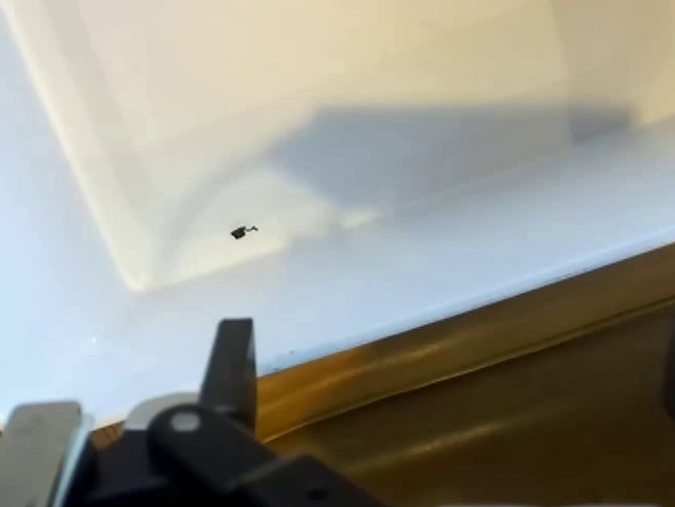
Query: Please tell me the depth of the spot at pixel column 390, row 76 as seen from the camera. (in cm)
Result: Somewhere near 40.5 cm.
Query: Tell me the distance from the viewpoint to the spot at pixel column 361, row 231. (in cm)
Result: 41.1 cm.
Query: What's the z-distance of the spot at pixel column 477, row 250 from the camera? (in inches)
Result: 12.6 in, roughly.
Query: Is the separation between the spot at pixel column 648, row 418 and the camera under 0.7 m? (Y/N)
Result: Y
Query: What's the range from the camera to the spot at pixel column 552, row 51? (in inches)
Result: The depth is 15.8 in.
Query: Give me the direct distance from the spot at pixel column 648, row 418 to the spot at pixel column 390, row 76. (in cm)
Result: Somewhere around 25.3 cm.
